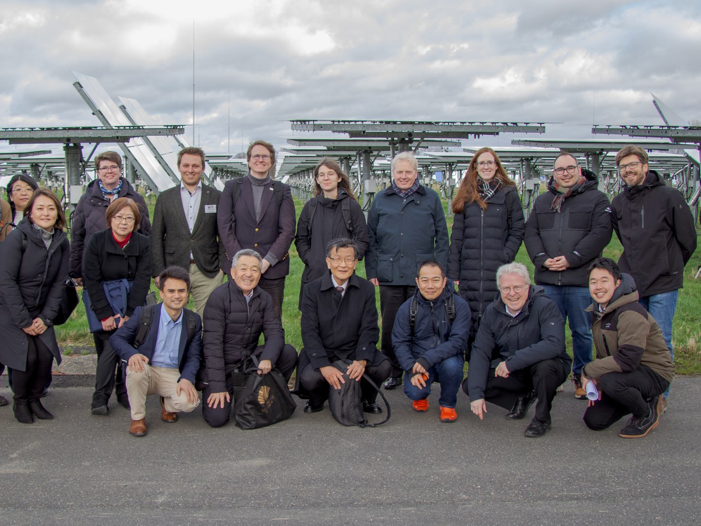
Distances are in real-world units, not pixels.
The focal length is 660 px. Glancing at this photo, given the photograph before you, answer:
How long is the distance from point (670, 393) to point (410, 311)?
231 cm

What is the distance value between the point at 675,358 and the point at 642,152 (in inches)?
95.0

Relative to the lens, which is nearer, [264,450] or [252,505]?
[252,505]

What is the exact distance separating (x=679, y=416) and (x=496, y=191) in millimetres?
2339

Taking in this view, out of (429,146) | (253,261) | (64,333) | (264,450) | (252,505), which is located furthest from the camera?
(429,146)

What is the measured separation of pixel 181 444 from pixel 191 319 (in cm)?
110

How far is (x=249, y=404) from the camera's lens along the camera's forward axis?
484cm

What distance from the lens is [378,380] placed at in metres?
5.36

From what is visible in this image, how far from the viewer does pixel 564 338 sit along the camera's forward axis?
5.27m

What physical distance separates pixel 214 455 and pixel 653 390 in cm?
314

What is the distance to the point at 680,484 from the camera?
3948 mm

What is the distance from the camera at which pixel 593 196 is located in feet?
19.6

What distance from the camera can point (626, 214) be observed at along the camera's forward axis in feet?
19.4

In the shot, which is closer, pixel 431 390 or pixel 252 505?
pixel 252 505

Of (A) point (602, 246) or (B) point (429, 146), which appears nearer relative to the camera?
(A) point (602, 246)

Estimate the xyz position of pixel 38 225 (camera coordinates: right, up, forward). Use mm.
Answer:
(-2538, 308, 5161)

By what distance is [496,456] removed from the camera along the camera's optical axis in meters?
4.37

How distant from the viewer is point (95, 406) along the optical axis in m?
5.09

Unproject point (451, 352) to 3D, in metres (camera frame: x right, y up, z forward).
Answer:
(0.79, -0.71, 5.33)

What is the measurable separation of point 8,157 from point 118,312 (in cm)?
2666

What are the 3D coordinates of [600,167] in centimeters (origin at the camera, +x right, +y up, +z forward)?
(822, 316, 2266)

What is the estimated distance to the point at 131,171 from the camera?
25.0 meters

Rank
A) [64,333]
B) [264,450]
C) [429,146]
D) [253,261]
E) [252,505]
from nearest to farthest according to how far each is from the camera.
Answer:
1. [252,505]
2. [264,450]
3. [253,261]
4. [64,333]
5. [429,146]
